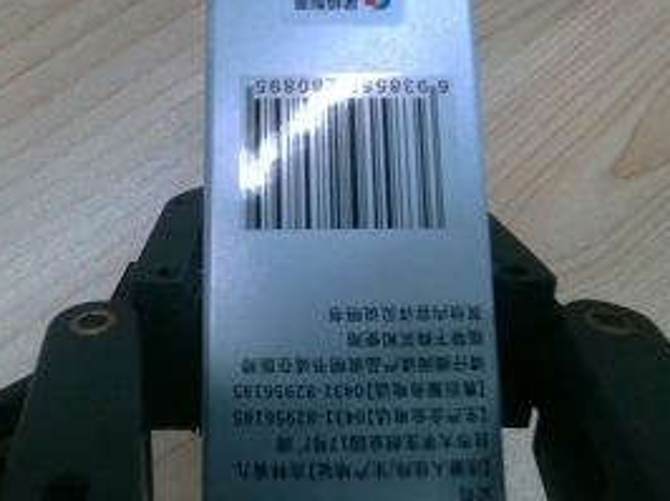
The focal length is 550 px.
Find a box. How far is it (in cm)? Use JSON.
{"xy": [353, 383], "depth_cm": 6.6}
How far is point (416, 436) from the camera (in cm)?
6.6
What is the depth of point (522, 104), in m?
0.163
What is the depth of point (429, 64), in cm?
7.4
